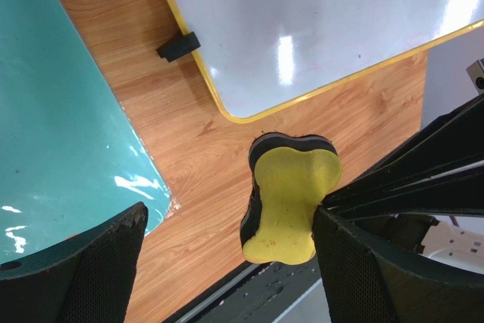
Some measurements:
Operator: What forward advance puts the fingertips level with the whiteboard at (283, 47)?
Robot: Estimated 6.9 inches.
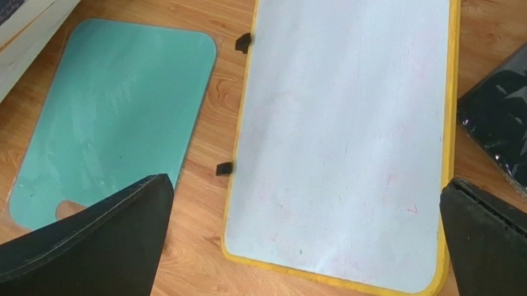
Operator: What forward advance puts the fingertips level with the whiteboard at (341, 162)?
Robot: Estimated 5.2 inches.
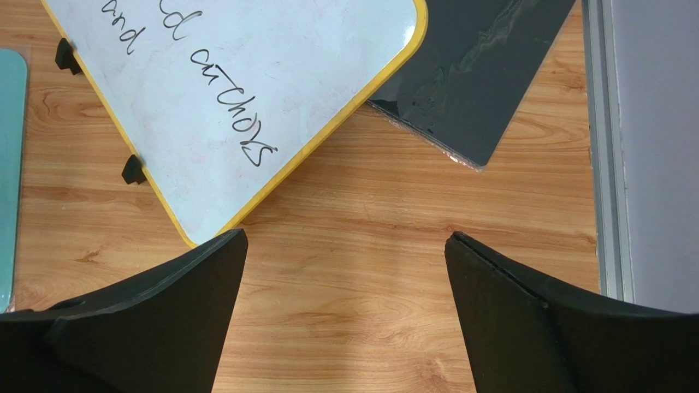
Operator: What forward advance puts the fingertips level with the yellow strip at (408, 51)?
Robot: Estimated 4.5 inches.
